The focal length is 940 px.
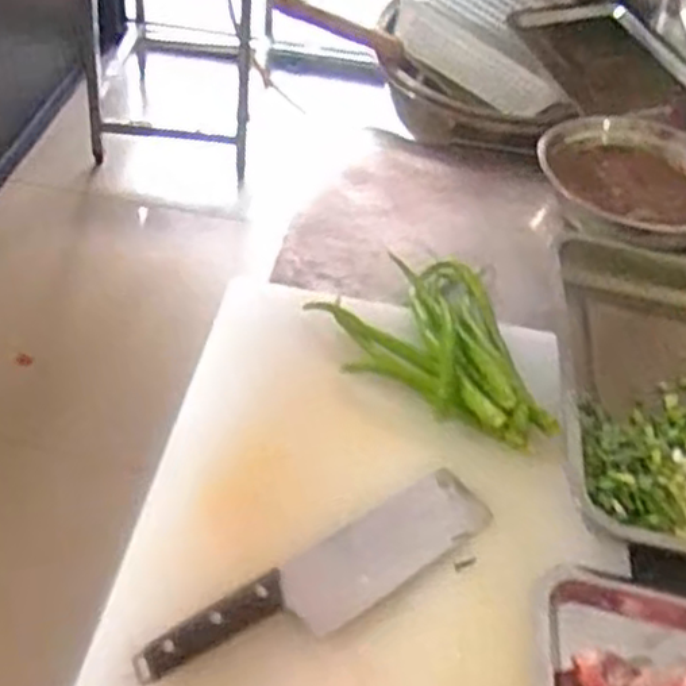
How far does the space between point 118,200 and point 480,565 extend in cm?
188.2

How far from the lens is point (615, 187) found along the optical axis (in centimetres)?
116.5

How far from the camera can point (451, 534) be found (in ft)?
2.63

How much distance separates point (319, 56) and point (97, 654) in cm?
230.7

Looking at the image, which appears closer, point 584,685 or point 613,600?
point 584,685

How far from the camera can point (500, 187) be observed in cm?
119.8

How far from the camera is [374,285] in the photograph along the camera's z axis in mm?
1045

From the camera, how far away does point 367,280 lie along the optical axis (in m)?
1.05

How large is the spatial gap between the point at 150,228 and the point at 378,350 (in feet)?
5.46

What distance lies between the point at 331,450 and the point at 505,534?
166mm

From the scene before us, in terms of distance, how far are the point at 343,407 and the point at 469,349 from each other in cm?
12.9

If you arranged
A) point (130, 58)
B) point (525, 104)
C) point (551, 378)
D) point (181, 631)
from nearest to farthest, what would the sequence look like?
1. point (181, 631)
2. point (551, 378)
3. point (525, 104)
4. point (130, 58)

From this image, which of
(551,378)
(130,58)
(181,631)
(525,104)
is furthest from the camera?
(130,58)

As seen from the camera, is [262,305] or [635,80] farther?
[635,80]

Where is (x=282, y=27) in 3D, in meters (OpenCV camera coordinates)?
(-0.171, -0.907, 2.635)

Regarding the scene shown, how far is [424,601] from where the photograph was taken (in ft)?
2.47

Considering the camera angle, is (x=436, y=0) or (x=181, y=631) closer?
(x=181, y=631)

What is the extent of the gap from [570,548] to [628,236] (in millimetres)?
445

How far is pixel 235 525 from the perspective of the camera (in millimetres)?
795

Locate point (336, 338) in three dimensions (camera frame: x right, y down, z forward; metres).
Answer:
(-0.007, -0.005, 0.937)

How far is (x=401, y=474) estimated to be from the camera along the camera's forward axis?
0.84 metres

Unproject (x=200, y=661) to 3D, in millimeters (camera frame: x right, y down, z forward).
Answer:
(-105, 232, 706)

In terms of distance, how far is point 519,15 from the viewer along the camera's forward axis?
1.37m
